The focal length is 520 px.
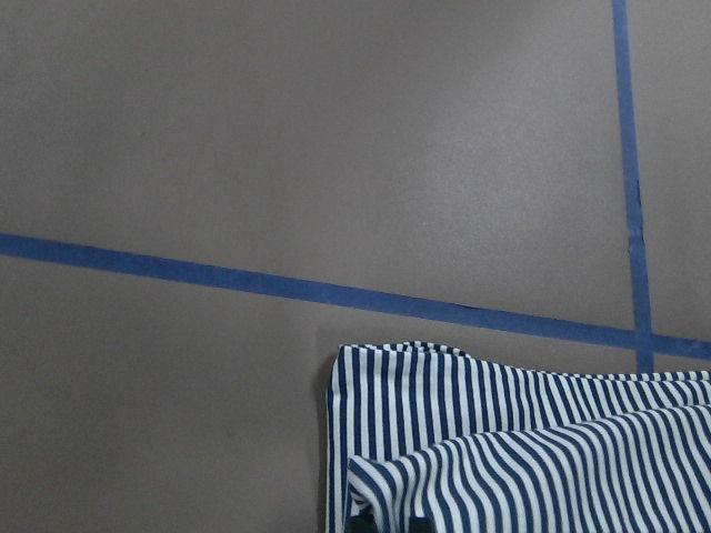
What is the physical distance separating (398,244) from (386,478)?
4.38 inches

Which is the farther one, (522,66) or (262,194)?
(522,66)

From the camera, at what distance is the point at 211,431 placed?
0.718 feet

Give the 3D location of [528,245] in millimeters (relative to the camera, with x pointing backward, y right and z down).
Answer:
(-269, 90, -12)

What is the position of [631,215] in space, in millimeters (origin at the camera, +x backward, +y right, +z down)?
(-285, 152, -30)

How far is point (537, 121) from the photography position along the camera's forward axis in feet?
0.959

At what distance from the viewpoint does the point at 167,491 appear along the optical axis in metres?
0.210

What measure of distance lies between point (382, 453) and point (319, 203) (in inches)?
4.75

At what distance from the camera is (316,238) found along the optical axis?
0.251m

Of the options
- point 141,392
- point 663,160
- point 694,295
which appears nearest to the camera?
point 141,392

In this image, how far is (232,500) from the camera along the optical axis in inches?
8.39

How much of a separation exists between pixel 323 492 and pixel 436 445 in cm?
5.2

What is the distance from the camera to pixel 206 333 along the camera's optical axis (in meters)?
0.230

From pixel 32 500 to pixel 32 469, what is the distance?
1.2 cm

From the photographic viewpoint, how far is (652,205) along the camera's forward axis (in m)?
0.289

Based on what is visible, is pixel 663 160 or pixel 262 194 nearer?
pixel 262 194

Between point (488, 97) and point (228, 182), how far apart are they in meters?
0.153

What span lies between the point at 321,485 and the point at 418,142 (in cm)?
17.6

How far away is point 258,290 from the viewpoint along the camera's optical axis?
0.239m

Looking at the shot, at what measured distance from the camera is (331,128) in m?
0.270

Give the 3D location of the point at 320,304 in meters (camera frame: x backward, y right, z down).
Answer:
(-0.242, -0.017, 0.017)

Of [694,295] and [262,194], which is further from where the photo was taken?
[694,295]

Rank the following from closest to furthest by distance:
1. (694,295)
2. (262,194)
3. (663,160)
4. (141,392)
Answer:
(141,392), (262,194), (694,295), (663,160)
